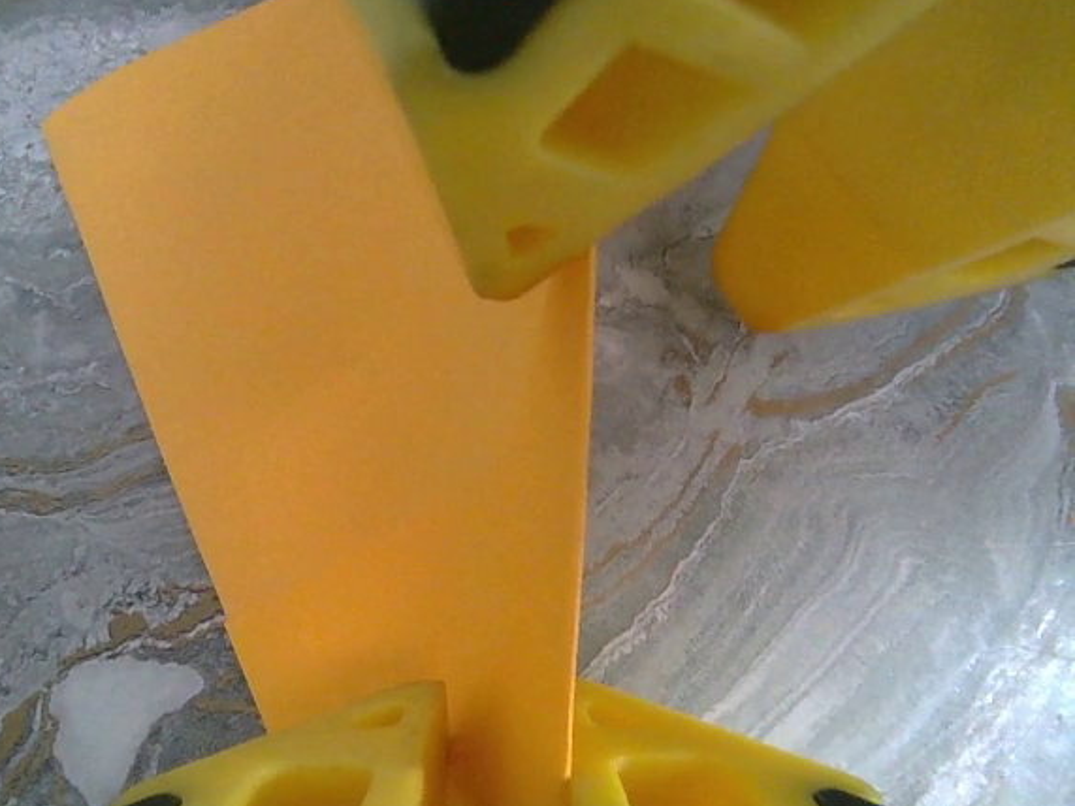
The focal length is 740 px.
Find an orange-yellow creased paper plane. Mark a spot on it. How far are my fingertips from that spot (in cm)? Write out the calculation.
Where the fingertips would meet: at (492, 721), depth: about 9.3 cm
Orange-yellow creased paper plane: at (373, 428), depth: about 11.6 cm
Ahead = object depth - fingertip depth = 11.6 - 9.3 = 2.3 cm
Right of the fingertips: about -1.8 cm
Down from the fingertips: about -3.7 cm
Distance = sqrt(ahead^2 + right^2 + down^2) = sqrt(2.3^2 + (-1.8)^2 + (-3.7)^2) = 4.7 cm
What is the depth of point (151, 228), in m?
0.130
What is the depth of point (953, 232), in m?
0.079
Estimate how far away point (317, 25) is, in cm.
14.2
